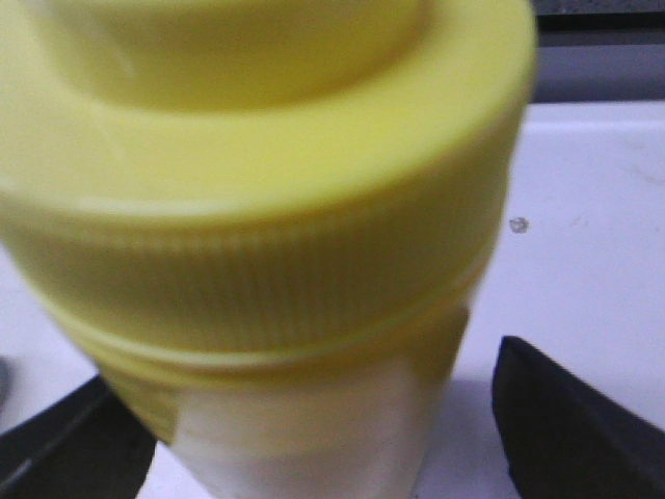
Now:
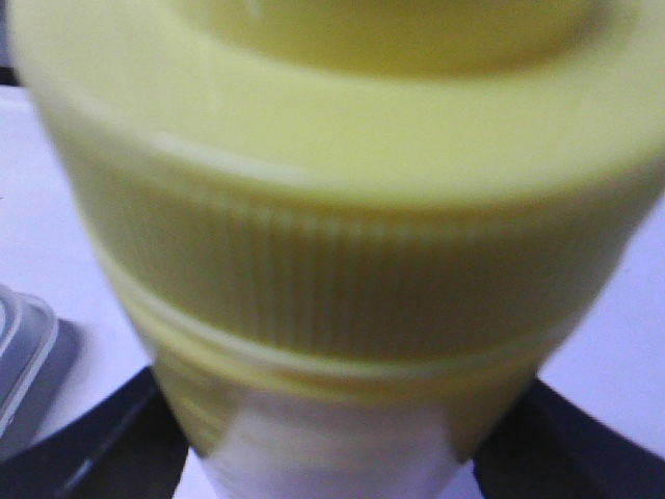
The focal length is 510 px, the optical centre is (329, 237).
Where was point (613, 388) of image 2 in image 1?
[590, 345]
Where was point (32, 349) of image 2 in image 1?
out of view
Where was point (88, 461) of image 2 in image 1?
on the gripper
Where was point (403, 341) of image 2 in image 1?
moved
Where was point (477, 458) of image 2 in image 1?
on the gripper
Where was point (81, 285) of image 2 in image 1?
[17, 317]
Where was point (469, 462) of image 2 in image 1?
on the gripper
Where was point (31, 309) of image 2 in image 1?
out of view
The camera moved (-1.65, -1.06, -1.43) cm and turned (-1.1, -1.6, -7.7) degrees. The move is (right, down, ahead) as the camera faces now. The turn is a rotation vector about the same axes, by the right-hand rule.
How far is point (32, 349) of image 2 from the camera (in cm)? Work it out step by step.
Same point in image 1: out of view, so can't triangulate
Depth ≈ 20.6 cm
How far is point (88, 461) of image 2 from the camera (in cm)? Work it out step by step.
Same point in image 1: it moves with the camera, so can't triangulate
Depth ≈ 5.9 cm
